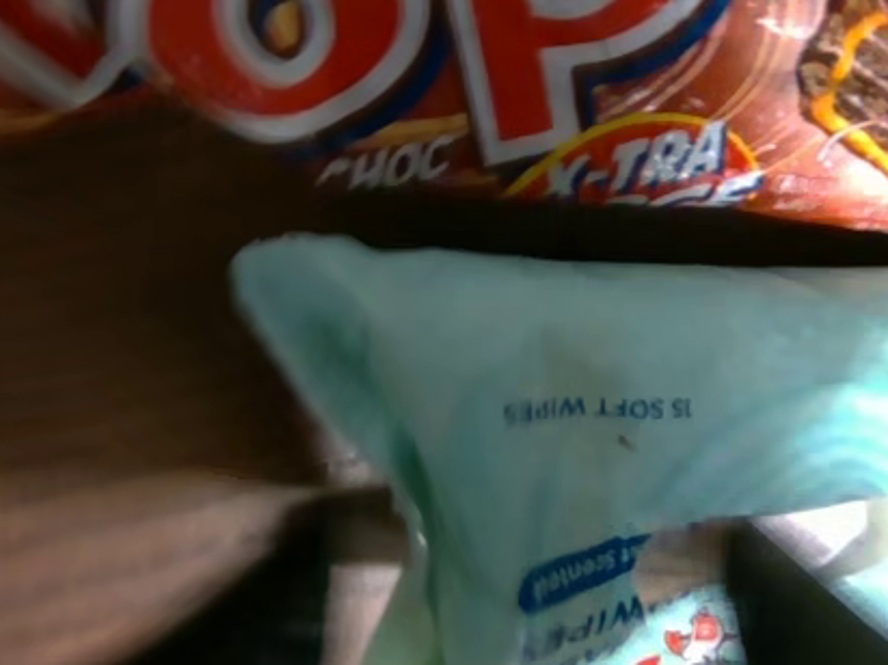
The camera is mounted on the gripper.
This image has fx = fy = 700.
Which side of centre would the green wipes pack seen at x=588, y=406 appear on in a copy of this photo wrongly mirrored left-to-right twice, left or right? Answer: Right.
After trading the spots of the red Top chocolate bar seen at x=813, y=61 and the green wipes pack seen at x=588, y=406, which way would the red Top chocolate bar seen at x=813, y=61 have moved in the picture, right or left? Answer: Left.
